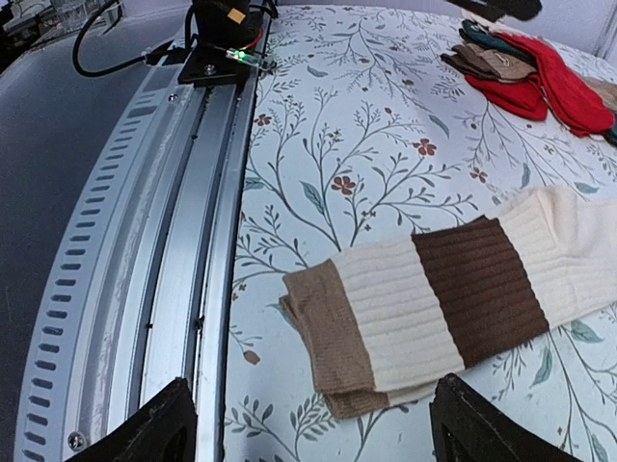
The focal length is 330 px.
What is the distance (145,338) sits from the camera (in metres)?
0.153

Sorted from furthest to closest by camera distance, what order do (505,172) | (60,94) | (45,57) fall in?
(45,57) > (60,94) > (505,172)

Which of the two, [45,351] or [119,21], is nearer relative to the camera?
[45,351]

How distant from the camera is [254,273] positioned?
0.176 metres

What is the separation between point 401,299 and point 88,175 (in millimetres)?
244

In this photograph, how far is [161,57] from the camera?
0.333 meters

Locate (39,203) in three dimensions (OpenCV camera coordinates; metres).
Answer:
(-0.220, -0.021, 0.204)

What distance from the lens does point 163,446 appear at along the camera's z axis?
0.237 ft

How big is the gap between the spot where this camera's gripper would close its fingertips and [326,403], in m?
0.052

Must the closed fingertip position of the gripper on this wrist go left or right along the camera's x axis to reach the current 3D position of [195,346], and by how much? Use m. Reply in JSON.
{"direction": "left", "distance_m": 0.059}

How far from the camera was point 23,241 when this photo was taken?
18.4 cm

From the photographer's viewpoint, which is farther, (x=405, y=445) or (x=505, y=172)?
(x=505, y=172)

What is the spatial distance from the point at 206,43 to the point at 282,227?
0.800 ft

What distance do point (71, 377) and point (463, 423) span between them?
7.30 inches

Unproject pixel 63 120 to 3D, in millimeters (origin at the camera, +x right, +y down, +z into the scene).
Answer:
(-261, -114, 267)

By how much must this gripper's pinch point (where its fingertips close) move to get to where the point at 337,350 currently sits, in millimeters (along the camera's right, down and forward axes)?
(11, 3, 47)

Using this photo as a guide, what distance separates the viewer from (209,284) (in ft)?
0.564

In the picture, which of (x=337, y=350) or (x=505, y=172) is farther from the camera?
(x=505, y=172)

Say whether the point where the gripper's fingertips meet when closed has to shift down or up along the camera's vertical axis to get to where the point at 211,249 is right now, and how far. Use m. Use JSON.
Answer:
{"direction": "up", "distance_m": 0.040}

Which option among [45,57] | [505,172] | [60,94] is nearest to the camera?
[505,172]

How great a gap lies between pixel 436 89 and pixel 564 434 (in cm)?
29.9

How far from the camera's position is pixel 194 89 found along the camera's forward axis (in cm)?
28.1

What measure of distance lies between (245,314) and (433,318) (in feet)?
0.311

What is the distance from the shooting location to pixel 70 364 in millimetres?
139

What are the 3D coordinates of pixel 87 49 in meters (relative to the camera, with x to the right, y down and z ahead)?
(-0.357, -0.288, 0.389)

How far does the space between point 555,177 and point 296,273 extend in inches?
9.05

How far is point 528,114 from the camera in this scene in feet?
0.856
